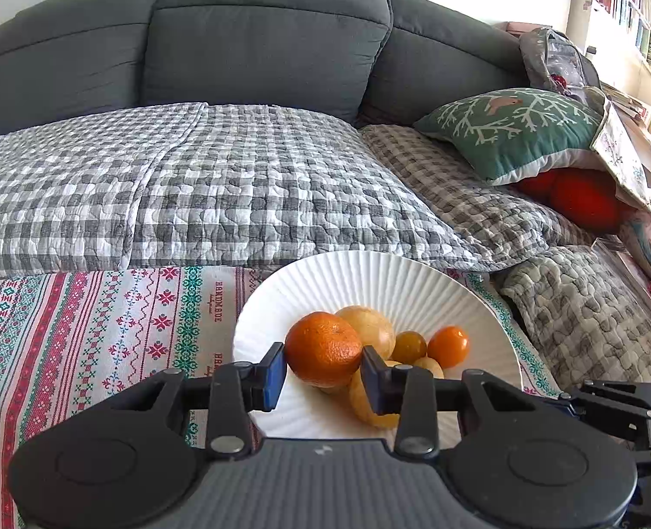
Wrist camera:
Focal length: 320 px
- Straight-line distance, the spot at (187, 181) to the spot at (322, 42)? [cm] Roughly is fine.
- 54 centimetres.
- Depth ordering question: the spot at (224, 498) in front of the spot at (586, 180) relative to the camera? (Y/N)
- Y.
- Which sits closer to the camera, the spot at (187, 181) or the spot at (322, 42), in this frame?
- The spot at (187, 181).
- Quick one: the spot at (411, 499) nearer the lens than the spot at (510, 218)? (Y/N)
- Y.
